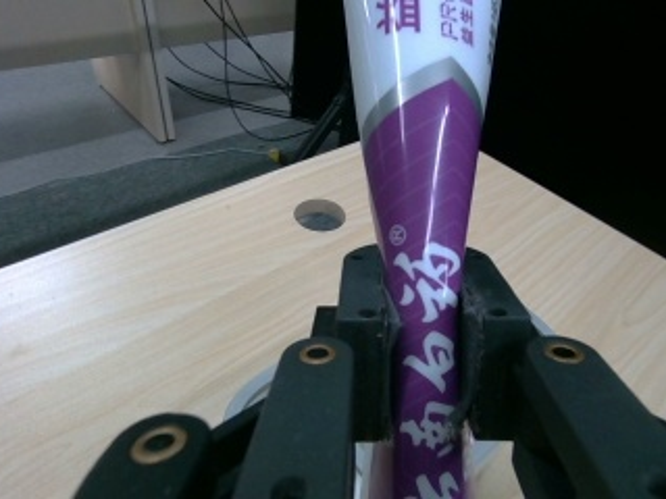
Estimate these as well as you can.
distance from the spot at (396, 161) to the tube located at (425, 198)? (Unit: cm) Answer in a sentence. The vector from the spot at (396, 161) to the tube located at (425, 198) has a length of 0.9cm.
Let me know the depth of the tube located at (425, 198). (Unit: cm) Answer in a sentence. The image puts the tube located at (425, 198) at a depth of 8.6cm.
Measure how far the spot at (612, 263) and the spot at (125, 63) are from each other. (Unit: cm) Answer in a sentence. Measured point to point, the spot at (612, 263) and the spot at (125, 63) are 165.2cm apart.
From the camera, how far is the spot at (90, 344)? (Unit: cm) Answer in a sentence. From where the picture was taken, the spot at (90, 344) is about 31.8cm away.
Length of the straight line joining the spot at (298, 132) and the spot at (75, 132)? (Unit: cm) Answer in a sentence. Taking depth into account, the spot at (298, 132) and the spot at (75, 132) are 77.8cm apart.
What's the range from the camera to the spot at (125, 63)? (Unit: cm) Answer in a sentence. The range from the camera to the spot at (125, 63) is 158.7cm.
